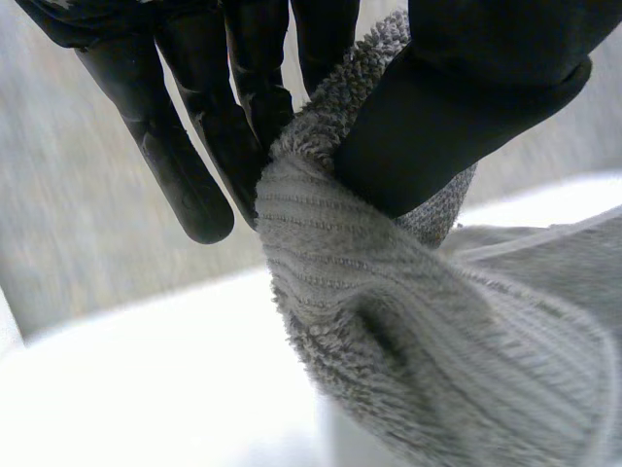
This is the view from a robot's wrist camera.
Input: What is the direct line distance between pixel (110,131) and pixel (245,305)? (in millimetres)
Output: Roughly 356 millimetres in a straight line.
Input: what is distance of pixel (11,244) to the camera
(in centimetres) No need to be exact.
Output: Close to 60 centimetres.
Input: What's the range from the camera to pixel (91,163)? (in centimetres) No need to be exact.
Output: Approximately 61 centimetres.
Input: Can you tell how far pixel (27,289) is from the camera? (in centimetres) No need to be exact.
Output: Close to 62 centimetres.
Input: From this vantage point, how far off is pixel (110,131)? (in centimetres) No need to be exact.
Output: Pixel (110,131) sits about 61 centimetres away.
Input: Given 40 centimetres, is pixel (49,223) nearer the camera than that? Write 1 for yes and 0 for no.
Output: 0
